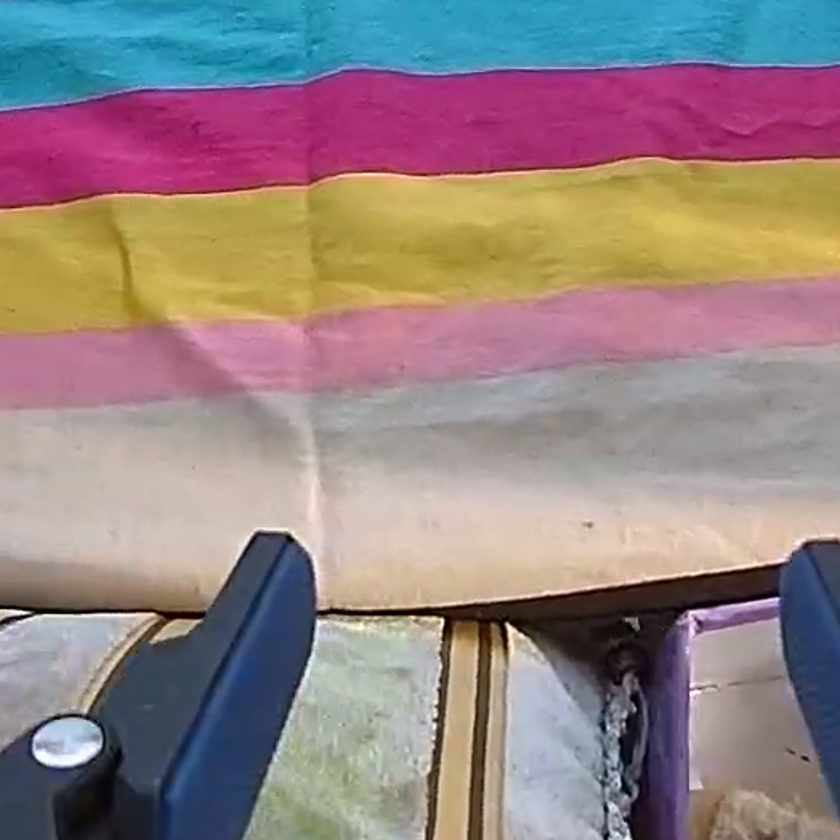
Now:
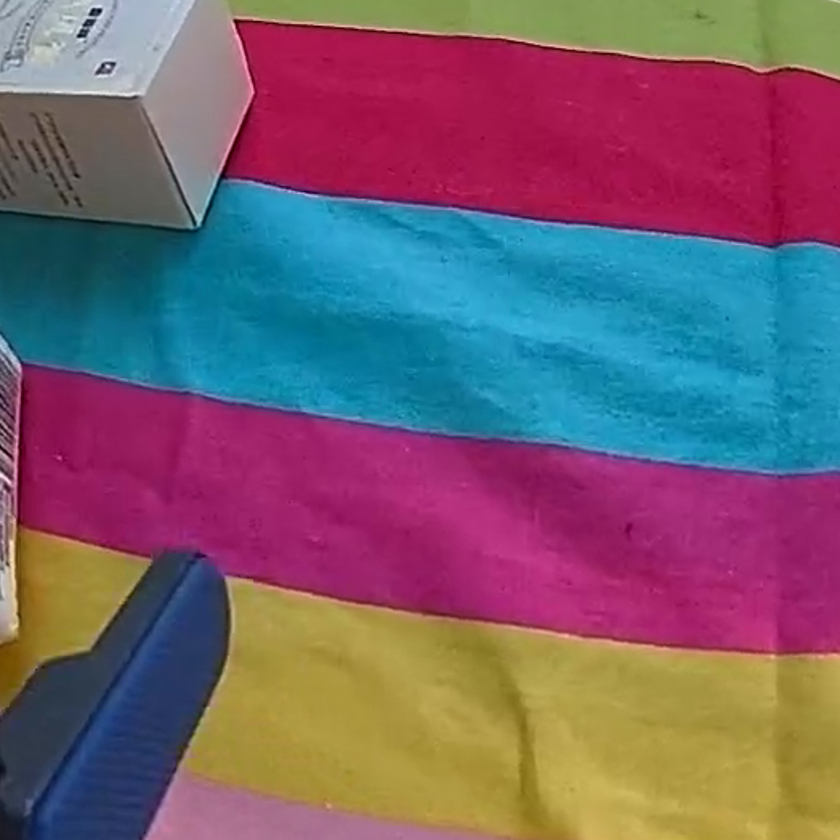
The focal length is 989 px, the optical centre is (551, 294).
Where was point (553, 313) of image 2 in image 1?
[149, 23]
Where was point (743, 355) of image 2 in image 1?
[282, 22]
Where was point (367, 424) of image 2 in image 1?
[25, 106]
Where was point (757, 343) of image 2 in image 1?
[292, 14]
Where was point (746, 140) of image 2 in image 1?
out of view
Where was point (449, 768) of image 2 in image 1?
[75, 289]
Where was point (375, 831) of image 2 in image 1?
[27, 341]
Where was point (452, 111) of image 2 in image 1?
out of view
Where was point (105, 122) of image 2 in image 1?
out of view
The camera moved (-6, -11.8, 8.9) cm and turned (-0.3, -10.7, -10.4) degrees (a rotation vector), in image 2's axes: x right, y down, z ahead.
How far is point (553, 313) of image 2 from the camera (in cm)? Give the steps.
In image 1: (149, 23)
Lens distortion: too large to triangulate
Depth ≈ 24.1 cm
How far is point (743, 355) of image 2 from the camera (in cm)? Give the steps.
In image 1: (282, 22)
Lens distortion: too large to triangulate
Depth ≈ 23.7 cm
